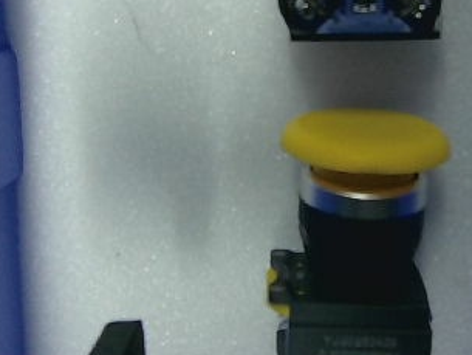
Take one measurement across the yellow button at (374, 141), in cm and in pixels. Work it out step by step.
Actual span: about 3.9 cm
Edge pixels: (282, 137), (449, 145)
Span in the image = sqrt((449 - 282)^2 + (145 - 137)^2) = 167 px
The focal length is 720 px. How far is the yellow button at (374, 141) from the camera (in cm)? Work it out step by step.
Depth = focal length * actual span / span in the image = 720 * 3.9 / 167 = 16.8 cm
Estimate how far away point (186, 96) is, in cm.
18.3
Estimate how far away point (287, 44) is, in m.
0.182
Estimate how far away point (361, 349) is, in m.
0.160
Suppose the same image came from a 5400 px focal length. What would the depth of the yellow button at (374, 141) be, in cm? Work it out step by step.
Depth = focal length * actual span / span in the image = 5400 * 3.9 / 167 = 126.1 cm
